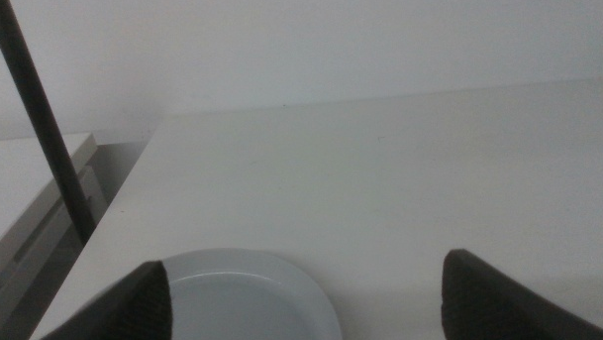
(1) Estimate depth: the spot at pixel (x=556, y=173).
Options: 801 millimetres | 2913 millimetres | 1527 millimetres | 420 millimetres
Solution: 420 millimetres
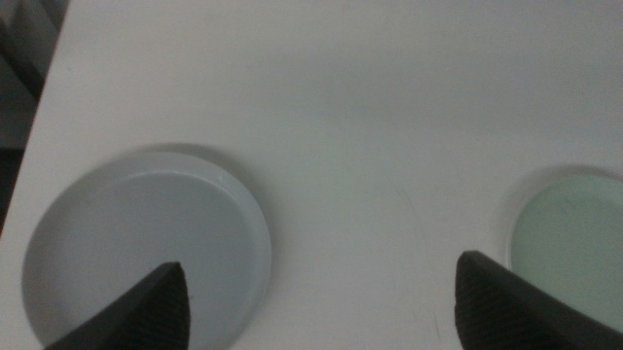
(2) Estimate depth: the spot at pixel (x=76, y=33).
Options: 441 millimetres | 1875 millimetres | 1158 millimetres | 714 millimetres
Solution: 441 millimetres
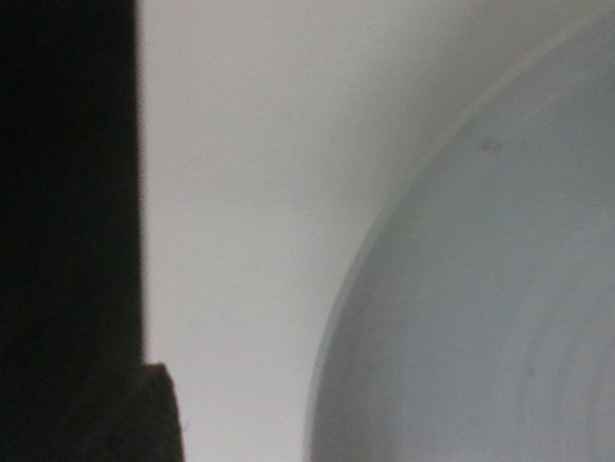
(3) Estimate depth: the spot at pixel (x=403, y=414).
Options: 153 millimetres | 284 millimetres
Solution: 153 millimetres
